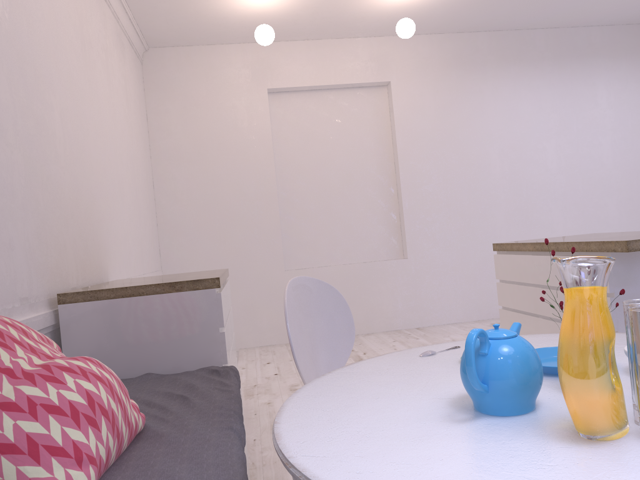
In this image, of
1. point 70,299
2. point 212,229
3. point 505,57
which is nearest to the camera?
point 70,299

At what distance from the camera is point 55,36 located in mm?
2701

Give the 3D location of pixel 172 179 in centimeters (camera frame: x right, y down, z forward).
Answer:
(-139, -57, 525)

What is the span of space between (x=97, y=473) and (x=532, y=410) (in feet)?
2.71

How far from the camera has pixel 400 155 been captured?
5535 mm

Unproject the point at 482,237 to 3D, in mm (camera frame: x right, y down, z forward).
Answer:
(1655, -22, 5633)

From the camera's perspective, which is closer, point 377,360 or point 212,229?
point 377,360

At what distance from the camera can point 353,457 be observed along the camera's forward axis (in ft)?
2.68

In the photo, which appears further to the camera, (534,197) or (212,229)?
(534,197)

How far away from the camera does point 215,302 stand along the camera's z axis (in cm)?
233

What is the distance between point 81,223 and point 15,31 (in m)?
0.98

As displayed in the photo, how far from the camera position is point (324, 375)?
133 cm

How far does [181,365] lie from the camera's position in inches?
90.8

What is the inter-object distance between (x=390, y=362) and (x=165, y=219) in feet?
13.8

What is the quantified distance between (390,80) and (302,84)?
885 millimetres

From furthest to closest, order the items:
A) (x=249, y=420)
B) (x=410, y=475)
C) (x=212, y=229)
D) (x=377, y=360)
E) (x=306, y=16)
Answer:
(x=212, y=229), (x=306, y=16), (x=249, y=420), (x=377, y=360), (x=410, y=475)

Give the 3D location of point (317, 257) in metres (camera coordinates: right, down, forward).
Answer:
(-0.03, 0.18, 5.55)

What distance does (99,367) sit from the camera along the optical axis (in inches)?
50.8

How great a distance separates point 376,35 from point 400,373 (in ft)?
15.8

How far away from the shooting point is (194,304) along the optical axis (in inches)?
91.2

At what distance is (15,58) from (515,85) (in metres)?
4.85

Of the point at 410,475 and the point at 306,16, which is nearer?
the point at 410,475

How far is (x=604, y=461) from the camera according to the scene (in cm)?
72
